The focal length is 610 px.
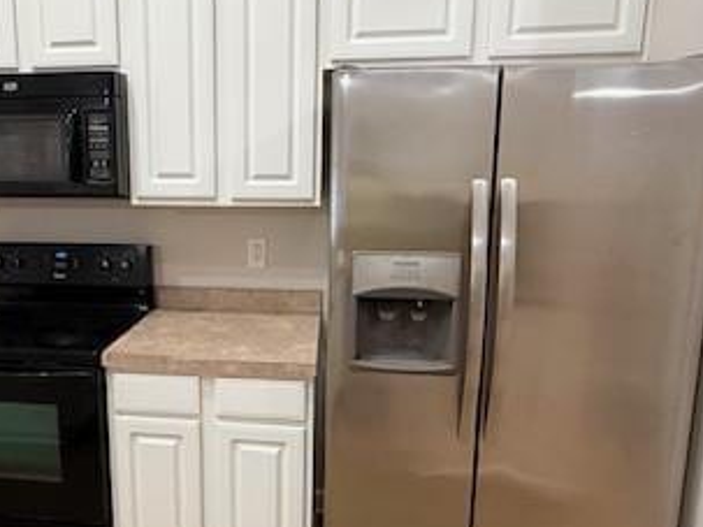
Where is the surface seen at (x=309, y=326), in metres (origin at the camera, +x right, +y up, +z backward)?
(-0.18, -0.24, -2.31)

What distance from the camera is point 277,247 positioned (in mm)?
2465

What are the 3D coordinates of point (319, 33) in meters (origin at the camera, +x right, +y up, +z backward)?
(-0.13, 0.77, -2.04)

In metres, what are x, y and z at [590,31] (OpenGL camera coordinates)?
(0.71, 0.72, -2.07)

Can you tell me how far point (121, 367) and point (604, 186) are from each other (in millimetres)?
1484

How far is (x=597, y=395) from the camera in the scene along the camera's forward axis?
1750mm

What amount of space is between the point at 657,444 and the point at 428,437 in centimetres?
58

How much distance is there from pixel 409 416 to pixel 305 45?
123cm

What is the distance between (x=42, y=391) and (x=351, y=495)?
1.04 m

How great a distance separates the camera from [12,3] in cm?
196

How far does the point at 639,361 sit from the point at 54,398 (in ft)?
5.62

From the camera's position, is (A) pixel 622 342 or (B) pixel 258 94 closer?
(A) pixel 622 342

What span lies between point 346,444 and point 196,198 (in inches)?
39.6

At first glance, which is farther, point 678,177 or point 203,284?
point 203,284

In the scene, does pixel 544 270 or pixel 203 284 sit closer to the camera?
pixel 544 270

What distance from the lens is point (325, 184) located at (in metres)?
2.20

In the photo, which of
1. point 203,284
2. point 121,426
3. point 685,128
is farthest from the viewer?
point 203,284

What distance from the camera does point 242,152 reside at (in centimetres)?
211

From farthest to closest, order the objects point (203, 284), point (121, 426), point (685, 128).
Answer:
point (203, 284)
point (121, 426)
point (685, 128)

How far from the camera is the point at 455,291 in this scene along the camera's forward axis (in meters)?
1.68

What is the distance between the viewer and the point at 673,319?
67.3 inches

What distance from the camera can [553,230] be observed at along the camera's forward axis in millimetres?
1678

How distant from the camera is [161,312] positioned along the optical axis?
2401 mm
